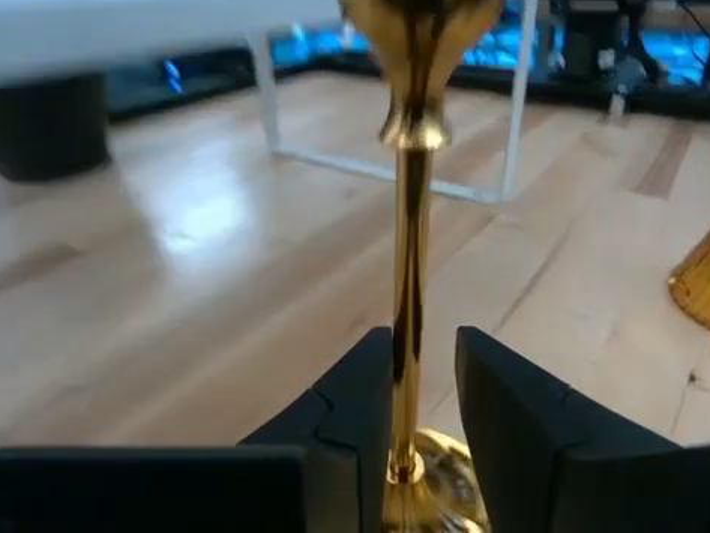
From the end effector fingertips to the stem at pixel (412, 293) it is 26 millimeters.
